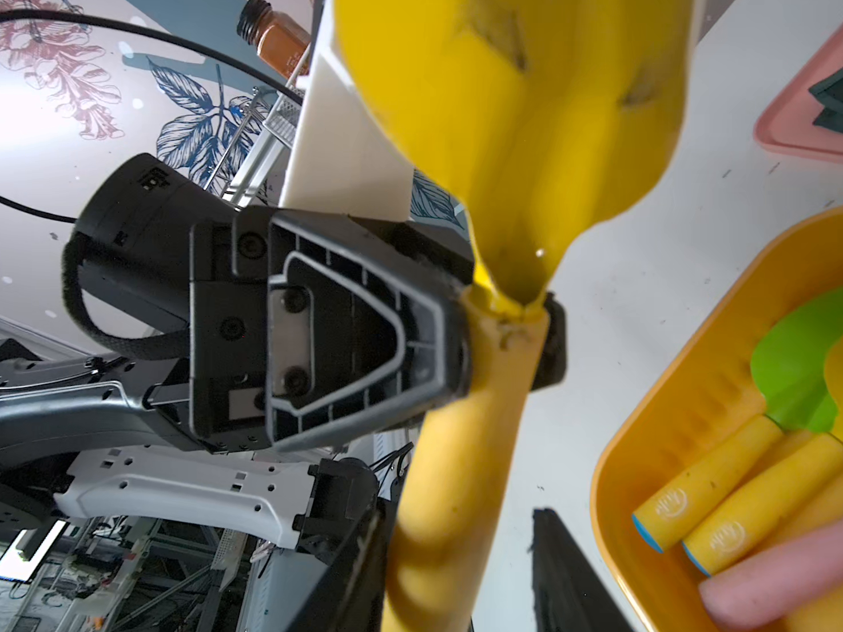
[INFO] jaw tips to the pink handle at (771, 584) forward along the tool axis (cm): 6
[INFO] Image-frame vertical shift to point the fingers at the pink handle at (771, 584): down
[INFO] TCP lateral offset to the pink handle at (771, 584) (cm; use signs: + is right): +16
